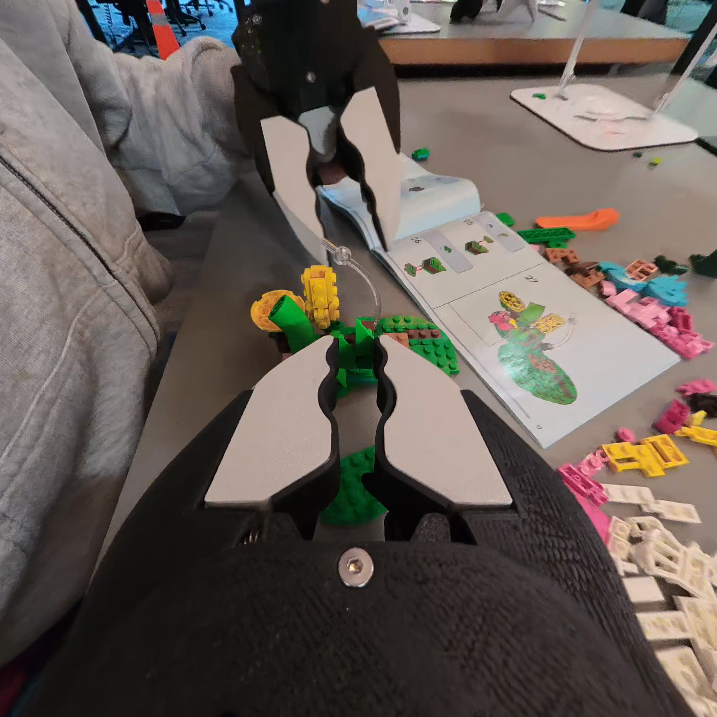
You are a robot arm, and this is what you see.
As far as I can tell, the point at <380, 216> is 0.19 meters from the camera.
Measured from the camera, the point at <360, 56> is 0.18 meters away.
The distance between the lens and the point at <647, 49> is 0.53 meters.
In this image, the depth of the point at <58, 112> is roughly 0.18 meters.
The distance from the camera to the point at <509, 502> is 0.06 meters.
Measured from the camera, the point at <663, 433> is 0.17 meters away.
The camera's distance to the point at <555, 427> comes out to 0.17 meters.
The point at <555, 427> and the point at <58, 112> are 0.34 meters apart.
